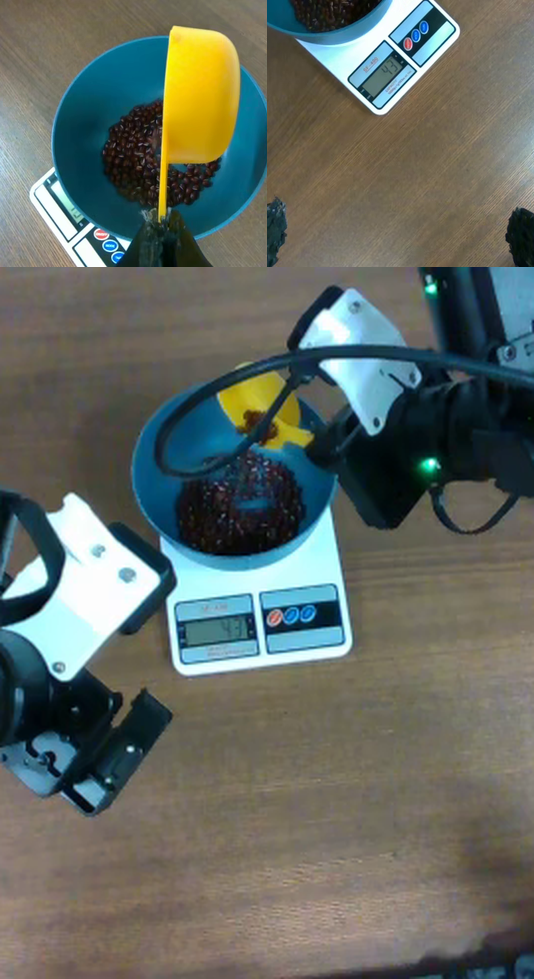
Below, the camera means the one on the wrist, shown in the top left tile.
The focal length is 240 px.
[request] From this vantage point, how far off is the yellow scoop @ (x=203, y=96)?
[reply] around 9.6 cm
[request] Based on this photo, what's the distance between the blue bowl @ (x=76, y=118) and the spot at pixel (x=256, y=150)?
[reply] around 15.3 cm
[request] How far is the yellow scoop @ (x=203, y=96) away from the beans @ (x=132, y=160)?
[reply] around 15.0 cm
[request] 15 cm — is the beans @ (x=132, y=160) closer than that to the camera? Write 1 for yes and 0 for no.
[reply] 0
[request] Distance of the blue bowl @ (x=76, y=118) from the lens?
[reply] around 21.9 cm
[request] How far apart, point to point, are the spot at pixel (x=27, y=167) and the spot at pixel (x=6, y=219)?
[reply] around 5.9 cm
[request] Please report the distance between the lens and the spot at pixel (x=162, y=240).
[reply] around 7.1 cm
